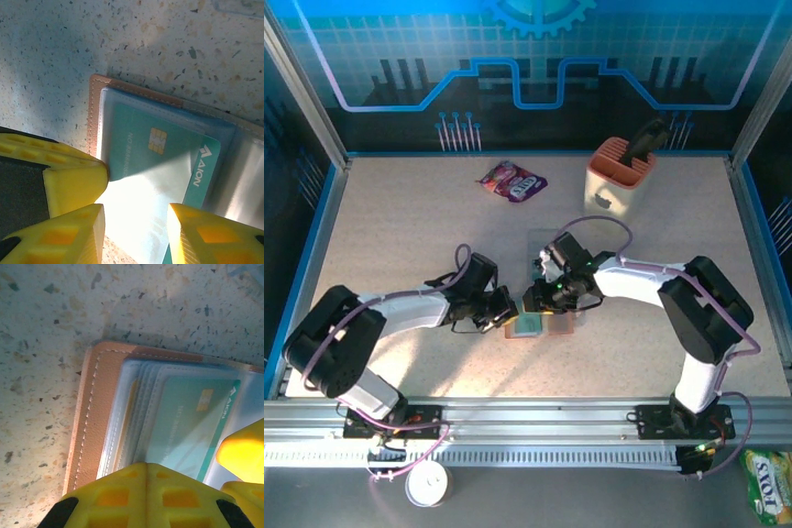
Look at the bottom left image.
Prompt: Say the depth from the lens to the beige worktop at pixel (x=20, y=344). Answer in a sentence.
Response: Relative to the camera, the beige worktop at pixel (x=20, y=344) sits at a depth of 62mm.

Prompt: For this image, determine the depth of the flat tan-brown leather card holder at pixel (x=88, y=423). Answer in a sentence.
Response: The depth at the flat tan-brown leather card holder at pixel (x=88, y=423) is 80mm.

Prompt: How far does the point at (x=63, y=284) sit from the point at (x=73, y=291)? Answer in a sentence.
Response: Taking depth into account, the point at (x=73, y=291) and the point at (x=63, y=284) are 3mm apart.

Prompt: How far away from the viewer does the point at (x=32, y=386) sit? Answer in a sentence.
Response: The camera sees the point at (x=32, y=386) at a depth of 68mm.

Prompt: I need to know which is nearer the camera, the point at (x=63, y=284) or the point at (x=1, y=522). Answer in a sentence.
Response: In this photo, of the point at (x=63, y=284) and the point at (x=1, y=522), the one closer to the camera is the point at (x=63, y=284).

